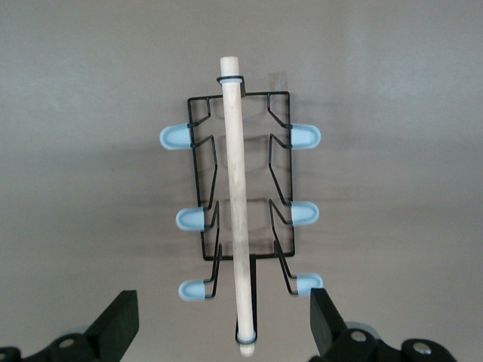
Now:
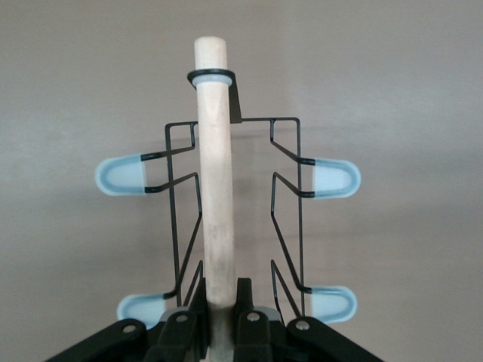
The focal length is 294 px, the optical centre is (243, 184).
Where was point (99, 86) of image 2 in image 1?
[153, 11]
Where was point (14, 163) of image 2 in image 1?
[61, 89]
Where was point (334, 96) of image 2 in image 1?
[397, 41]
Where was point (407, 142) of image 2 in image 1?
[466, 96]
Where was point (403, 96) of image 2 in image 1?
[471, 45]
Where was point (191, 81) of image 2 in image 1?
moved
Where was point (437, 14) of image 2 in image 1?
out of view
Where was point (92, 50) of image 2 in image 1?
out of view
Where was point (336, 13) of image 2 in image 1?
out of view
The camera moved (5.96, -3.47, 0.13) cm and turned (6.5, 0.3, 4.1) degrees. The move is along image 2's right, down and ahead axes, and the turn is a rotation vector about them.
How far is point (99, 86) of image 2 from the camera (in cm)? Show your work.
Same point in image 1: (153, 11)
Lens distortion: small
Without the rotation = (153, 11) rotated by (-6.5, -0.3, -4.1) degrees = (146, 59)
Shift in x = 146 − 99 = 47 px
Pixels from centre = 146 − 243 = -97 px
Depth = (focal length × move right − pixels from centre × move ahead) ÷ shift = (294 × 5.96 − (-97) × 0.13) ÷ 47 = (1752.24 − (-12.61)) ÷ 47 = 1764.85 ÷ 47 = 37.5 cm
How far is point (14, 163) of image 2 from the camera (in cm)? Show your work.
Same point in image 1: (61, 89)
Lens distortion: small
Without the rotation = (61, 89) rotated by (-6.5, -0.3, -4.1) degrees = (59, 137)
Shift in x = 59 − 14 = 45 px
Pixels from centre = 59 − 243 = -184 px
Depth = (focal length × move right − pixels from centre × move ahead) ÷ shift = (294 × 5.96 − (-184) × 0.13) ÷ 45 = (1752.24 − (-23.92)) ÷ 45 = 1776.16 ÷ 45 = 39.5 cm
